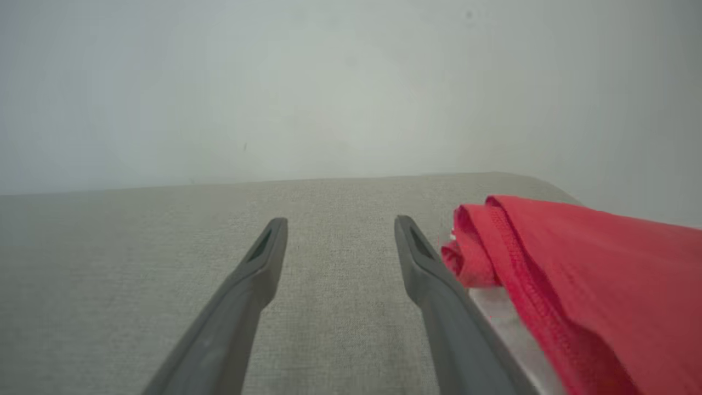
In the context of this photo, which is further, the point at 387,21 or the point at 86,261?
the point at 387,21

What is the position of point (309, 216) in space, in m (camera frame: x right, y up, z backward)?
(-0.044, 0.002, -0.286)

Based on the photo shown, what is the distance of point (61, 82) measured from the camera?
0.431 m

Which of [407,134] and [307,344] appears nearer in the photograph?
[307,344]

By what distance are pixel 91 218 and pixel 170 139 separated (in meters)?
0.275

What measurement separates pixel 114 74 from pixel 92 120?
0.100 meters

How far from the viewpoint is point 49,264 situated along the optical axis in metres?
0.211

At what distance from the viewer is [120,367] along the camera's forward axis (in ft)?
0.493

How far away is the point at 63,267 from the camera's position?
20.9 centimetres

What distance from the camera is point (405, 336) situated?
17.7 cm

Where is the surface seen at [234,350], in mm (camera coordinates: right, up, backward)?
(-28, -32, -64)

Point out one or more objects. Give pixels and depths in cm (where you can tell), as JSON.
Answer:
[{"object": "counter", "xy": [137, 247], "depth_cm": 23.4}, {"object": "garment", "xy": [592, 263]}]

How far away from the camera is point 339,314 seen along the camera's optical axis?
18.7cm

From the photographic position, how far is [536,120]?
515 mm

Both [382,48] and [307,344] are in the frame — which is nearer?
[307,344]

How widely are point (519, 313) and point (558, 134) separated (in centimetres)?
56.2

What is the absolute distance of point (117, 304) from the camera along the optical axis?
0.603 ft

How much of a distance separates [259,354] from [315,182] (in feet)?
0.808
